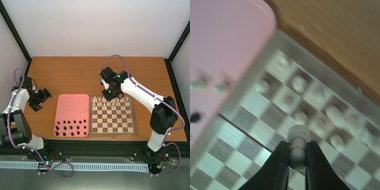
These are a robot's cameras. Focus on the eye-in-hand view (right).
Q1. Under 1 inch from the camera, the cream-white pawn near 297,147? True or false?
A1. False.

Q2. Of the spot at pixel 192,112 and the spot at pixel 361,167, which one is farther from the camera?
A2. The spot at pixel 192,112.

Q3. the depth at the blurred board near 250,131?
A3. 8.8 inches.

